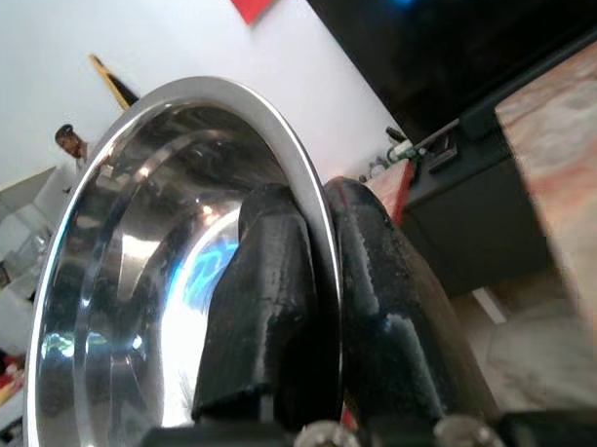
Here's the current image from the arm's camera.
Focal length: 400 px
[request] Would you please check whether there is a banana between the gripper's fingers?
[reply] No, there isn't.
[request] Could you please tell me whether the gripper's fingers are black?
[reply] Yes, the gripper's fingers are black.
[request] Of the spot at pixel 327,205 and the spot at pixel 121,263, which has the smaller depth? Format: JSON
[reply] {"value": "spot at pixel 327,205"}
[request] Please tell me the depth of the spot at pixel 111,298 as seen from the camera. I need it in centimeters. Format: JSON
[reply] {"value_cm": 17.0}
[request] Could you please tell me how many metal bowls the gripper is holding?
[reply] The gripper is holding one metal bowl.
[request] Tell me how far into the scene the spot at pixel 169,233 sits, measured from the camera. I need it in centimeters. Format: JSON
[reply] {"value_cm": 16.9}
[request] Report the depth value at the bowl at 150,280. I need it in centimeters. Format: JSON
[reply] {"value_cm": 17.2}
